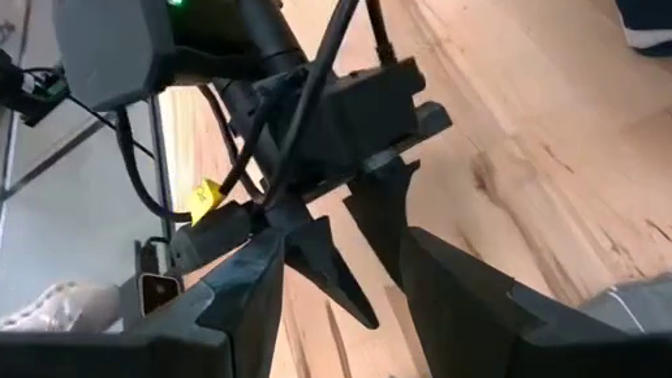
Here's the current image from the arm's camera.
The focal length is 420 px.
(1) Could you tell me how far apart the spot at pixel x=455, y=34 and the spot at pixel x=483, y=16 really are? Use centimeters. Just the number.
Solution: 2.5
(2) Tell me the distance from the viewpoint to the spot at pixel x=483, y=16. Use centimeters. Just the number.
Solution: 34.0
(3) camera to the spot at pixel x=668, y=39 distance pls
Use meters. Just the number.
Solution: 0.254
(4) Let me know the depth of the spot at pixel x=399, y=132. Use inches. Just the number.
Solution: 7.7
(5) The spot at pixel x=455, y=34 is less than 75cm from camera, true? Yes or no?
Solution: Yes
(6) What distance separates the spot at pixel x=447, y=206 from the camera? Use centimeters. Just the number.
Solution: 30.5
